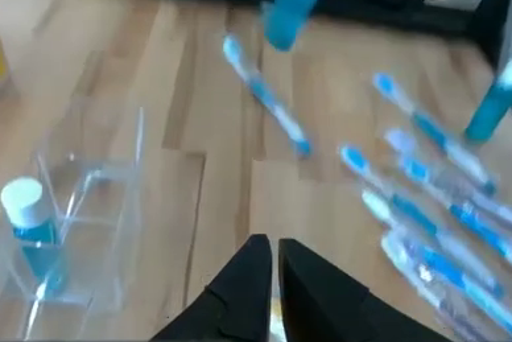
- To narrow the gap between the toothbrush seen at 248,71 and the white cap seen at 28,209 by nudging only the white cap seen at 28,209, which side of the white cap seen at 28,209 do you touch, right or left, in the camera's view?
= left
- If the arm must approach the toothbrush seen at 248,71 from the side without crossing over the white cap seen at 28,209 in the image, should it come from the right or left?
= right
- If the gripper always grabs whichever remaining object is closest to the camera, would it grab the toothbrush seen at 248,71 later than the white cap seen at 28,209?
= yes
- In image coordinates where y increases downward, which object has the smaller y value: the toothbrush seen at 248,71 or the white cap seen at 28,209?
= the toothbrush
